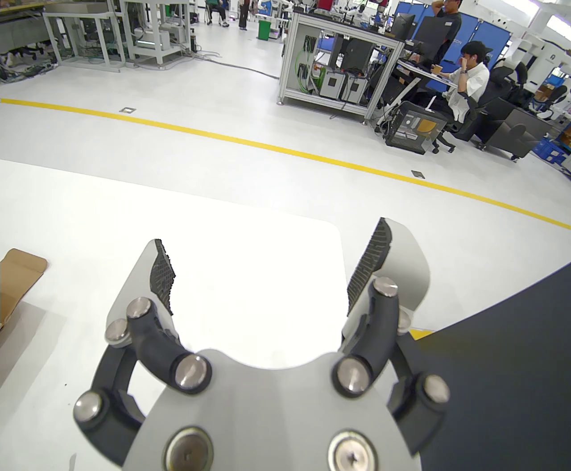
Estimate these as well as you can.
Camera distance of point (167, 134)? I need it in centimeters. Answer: around 182.5 cm
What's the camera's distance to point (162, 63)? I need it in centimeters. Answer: around 294.5 cm
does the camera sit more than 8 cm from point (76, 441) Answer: yep
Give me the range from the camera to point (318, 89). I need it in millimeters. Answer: around 2509 mm
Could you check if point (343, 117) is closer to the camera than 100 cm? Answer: nope
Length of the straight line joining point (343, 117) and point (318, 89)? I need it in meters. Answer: around 0.476 m
